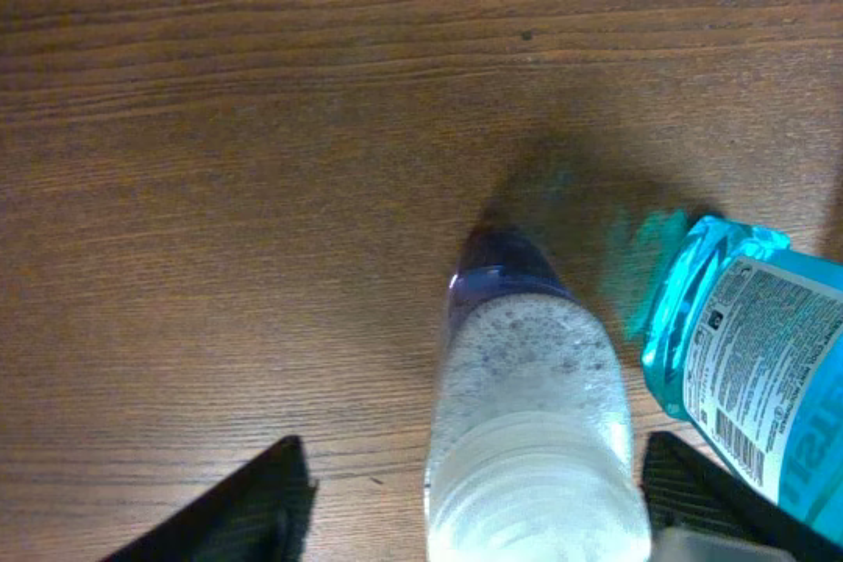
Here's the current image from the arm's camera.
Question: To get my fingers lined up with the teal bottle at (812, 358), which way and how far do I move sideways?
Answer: I'd say 78 millimetres to the right.

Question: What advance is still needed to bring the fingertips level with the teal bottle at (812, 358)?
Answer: Roughly 28 millimetres.

